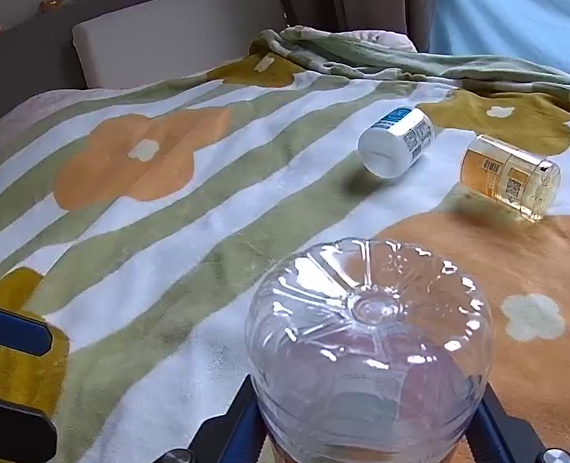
(1) Camera-to-point at (457, 236) range, in cm? A rough figure will do. Number only.
Solution: 29
(2) Where in the image do you see a striped flowered blanket, and how far from the camera (in cm)?
Solution: (175, 259), 34 cm
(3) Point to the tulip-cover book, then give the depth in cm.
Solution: can't see any tulip-cover book
(4) Range to the point at (155, 136), in cm? A rough figure will do. Number only.
Solution: 57
